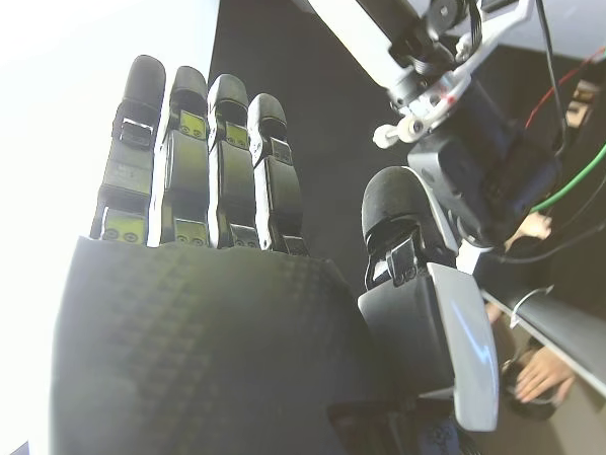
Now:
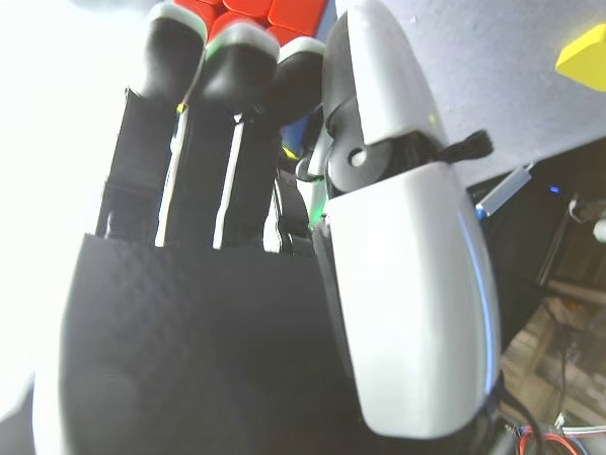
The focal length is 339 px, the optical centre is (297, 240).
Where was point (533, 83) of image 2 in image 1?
out of view
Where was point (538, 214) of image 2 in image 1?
out of view
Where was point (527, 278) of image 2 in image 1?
out of view
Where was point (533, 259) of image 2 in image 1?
out of view
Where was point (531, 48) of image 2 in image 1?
out of view
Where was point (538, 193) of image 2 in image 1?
out of view
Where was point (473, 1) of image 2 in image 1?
out of view
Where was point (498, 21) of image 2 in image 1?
out of view
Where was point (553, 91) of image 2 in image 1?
out of view
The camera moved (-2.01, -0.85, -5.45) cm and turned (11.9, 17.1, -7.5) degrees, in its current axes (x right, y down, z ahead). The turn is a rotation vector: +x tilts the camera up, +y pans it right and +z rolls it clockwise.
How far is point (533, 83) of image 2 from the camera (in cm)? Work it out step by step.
Match in image 1: out of view, so can't triangulate
Estimated depth ~ 39.2 cm
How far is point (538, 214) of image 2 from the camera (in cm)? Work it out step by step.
Match in image 1: out of view, so can't triangulate
Estimated depth ~ 162.1 cm
